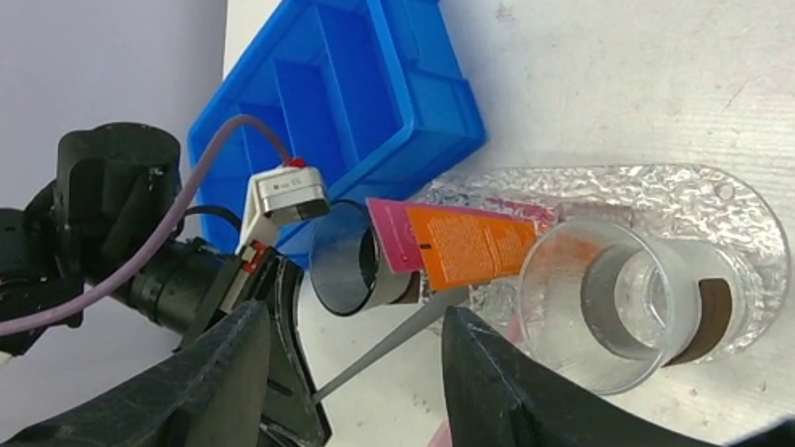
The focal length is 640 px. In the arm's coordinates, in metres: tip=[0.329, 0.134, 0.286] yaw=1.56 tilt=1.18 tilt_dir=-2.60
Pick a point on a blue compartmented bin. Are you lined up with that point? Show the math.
Blue compartmented bin: at (348, 71)
Where the gripper would land, going straight down: (792, 288)
Offset right in the image ≈ -0.319 m
Offset up in the image ≈ 0.180 m
Image right, in the arm's axes = (cos(yaw), sin(yaw)) = (cos(1.56), sin(1.56)) = (0.011, 1.000)
Image up, in the arm's axes = (-sin(yaw), cos(yaw)) = (-1.000, 0.011)
Move = offset right × image right + offset up × image up = -0.319 × (0.011, 1.000) + 0.180 × (-1.000, 0.011) = (-0.184, -0.317) m
Goal = tip + move = (0.329, 0.134) + (-0.184, -0.317) = (0.145, -0.183) m
Length of the move = √((-0.184)² + (-0.317)²) = 0.367 m
Lined up (within 0.02 m)? 0.367 ≥ 0.02, so no
